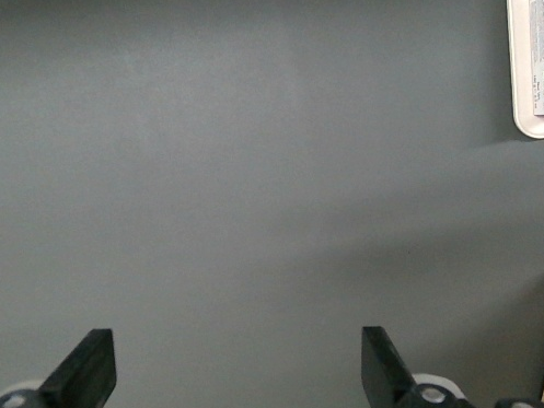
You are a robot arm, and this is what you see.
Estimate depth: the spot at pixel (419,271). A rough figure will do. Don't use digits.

twenty-three inches

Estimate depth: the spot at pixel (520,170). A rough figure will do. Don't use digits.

twenty-one inches

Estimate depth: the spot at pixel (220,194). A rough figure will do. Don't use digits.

twenty-two inches

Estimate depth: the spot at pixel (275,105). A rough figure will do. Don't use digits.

twenty-one inches

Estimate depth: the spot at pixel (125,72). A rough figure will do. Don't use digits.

twenty-one inches

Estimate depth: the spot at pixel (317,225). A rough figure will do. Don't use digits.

twenty-two inches

